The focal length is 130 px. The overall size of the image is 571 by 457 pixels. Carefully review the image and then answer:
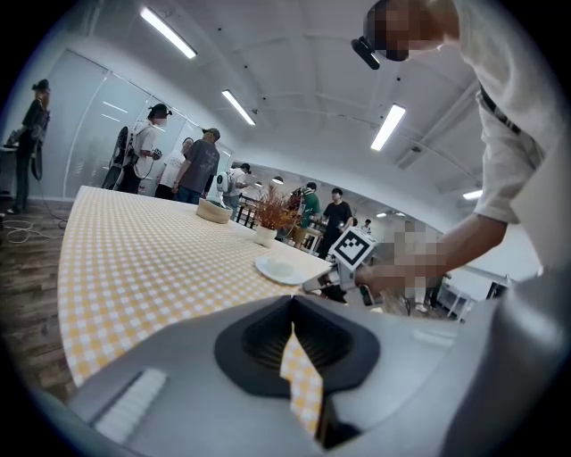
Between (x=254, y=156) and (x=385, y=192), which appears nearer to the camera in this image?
(x=385, y=192)

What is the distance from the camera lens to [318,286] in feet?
0.921

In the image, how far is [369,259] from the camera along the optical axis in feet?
0.775

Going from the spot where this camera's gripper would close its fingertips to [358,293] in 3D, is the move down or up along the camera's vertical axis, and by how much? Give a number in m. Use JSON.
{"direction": "down", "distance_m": 0.072}

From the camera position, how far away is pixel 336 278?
0.257m

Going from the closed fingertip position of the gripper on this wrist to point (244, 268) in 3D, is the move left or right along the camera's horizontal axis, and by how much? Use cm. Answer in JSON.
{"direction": "left", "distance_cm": 11.7}

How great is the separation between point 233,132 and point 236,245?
15.781ft

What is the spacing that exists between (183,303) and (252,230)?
2.118 ft

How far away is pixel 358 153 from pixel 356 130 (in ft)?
2.115

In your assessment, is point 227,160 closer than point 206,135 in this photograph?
No

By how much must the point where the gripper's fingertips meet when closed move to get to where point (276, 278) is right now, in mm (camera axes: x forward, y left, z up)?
(218, 37, -73)

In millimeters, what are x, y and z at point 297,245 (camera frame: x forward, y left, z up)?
(2259, -165, -286)

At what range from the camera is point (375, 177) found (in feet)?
10.324

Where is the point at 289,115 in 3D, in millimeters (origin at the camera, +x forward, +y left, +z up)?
(3154, -48, 3193)

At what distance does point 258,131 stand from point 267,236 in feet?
16.021

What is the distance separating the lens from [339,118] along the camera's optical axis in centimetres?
265.3

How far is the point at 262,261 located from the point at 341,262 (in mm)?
242

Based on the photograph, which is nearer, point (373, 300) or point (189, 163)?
point (373, 300)

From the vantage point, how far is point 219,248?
1.234ft

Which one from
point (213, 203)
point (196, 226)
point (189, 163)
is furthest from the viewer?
point (189, 163)

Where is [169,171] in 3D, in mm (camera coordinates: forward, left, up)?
(1600, 1847, 879)

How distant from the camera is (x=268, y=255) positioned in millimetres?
478

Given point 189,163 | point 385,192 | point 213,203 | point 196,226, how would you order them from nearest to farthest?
1. point 196,226
2. point 213,203
3. point 189,163
4. point 385,192

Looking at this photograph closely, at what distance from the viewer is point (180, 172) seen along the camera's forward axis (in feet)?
4.492

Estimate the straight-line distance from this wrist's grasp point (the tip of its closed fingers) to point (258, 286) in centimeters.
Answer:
18.7

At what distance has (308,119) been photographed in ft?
10.119

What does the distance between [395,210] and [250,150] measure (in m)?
4.811
